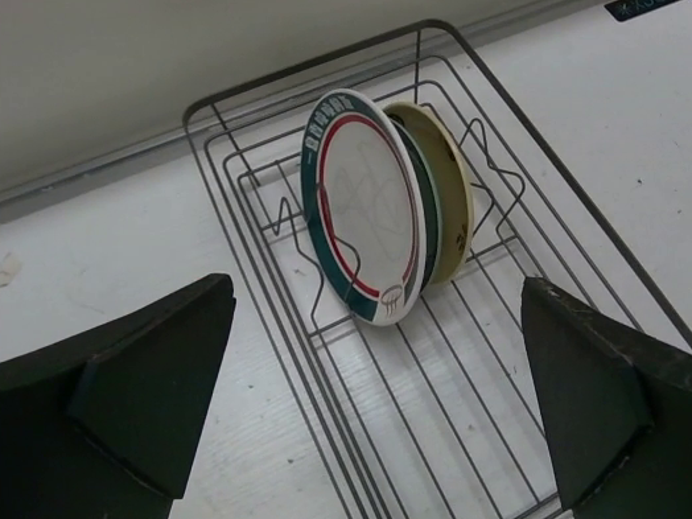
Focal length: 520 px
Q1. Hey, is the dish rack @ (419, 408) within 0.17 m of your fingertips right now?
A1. No.

